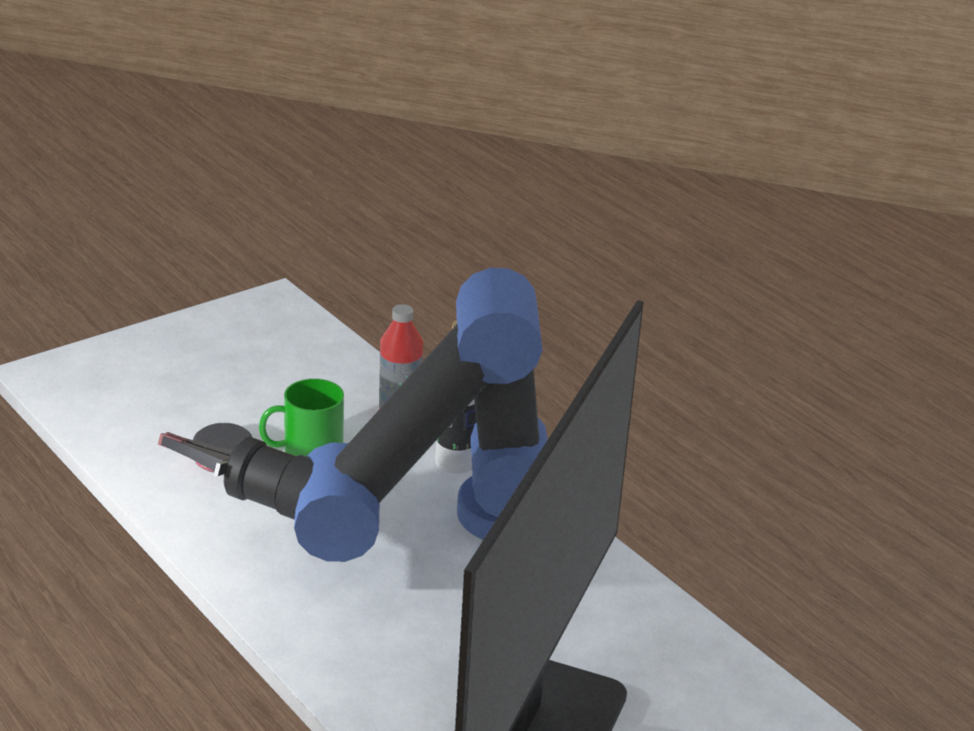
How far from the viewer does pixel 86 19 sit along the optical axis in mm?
5427

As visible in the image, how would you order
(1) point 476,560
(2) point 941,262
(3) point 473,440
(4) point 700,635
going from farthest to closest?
1. (2) point 941,262
2. (3) point 473,440
3. (4) point 700,635
4. (1) point 476,560

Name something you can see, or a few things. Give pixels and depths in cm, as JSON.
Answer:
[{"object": "mug", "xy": [308, 417], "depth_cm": 247.6}]

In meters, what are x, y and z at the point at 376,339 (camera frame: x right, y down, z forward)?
(-0.263, -0.063, 4.204)

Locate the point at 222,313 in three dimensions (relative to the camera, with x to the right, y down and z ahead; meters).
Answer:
(-0.431, -0.084, 2.882)

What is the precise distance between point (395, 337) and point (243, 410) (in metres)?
0.267

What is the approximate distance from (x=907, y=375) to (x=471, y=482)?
2.006 m

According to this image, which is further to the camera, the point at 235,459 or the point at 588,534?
the point at 235,459

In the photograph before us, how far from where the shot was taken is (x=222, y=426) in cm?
254.8

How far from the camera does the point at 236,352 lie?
9.139 feet

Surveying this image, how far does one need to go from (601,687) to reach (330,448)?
46.8cm

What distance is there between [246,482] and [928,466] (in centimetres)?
203.0

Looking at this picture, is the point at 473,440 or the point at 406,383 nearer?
the point at 406,383

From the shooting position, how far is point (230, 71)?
17.621 feet

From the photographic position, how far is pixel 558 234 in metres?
4.704

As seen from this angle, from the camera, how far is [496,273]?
230.4 cm

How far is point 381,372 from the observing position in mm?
2607

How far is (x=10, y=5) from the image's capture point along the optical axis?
5479 millimetres
